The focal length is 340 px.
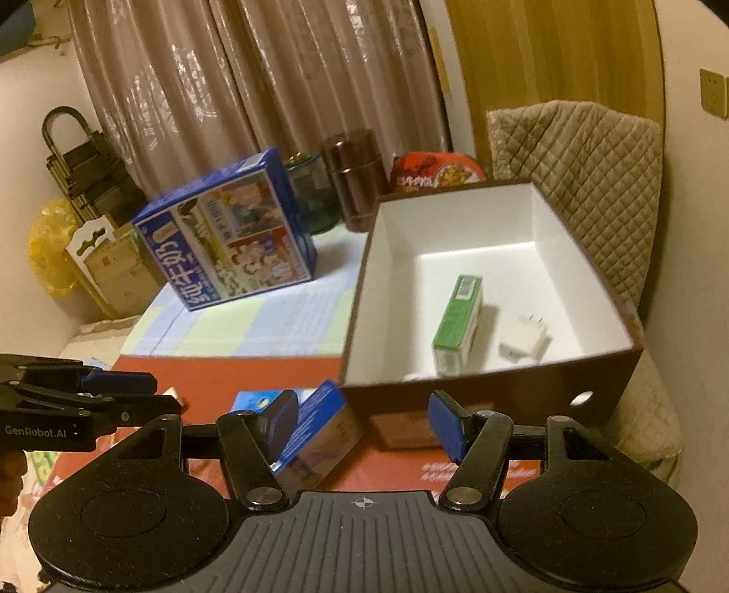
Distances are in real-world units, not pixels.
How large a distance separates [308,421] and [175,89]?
1827 millimetres

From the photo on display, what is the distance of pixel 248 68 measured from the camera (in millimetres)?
1181

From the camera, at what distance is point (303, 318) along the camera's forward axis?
1.715 ft

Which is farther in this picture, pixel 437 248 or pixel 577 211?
pixel 577 211

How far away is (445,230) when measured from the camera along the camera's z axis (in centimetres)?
51.8

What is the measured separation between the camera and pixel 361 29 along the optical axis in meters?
1.037

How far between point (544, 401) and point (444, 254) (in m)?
0.347

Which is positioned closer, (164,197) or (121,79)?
(164,197)

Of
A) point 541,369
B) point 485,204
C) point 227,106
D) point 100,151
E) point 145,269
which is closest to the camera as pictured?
point 541,369

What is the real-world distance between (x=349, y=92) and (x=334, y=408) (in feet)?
4.701

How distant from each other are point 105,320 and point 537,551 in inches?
73.47

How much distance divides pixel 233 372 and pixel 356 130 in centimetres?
49.4

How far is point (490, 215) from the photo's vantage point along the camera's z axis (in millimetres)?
487

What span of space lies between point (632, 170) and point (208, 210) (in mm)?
830

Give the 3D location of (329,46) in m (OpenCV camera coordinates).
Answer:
(-0.143, -1.149, 1.125)

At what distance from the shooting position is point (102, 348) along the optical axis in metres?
1.178

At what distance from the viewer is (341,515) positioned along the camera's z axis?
5.3 centimetres

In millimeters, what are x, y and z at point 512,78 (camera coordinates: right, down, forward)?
(297, -470, 508)

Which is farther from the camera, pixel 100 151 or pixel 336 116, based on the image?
pixel 100 151

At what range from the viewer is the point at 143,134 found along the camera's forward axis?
145.0 centimetres

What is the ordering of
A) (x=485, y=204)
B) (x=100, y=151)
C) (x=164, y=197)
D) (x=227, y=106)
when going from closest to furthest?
(x=485, y=204), (x=164, y=197), (x=227, y=106), (x=100, y=151)

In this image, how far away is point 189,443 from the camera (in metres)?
0.082

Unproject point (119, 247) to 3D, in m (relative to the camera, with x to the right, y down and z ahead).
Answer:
(-1.006, -0.279, 1.125)
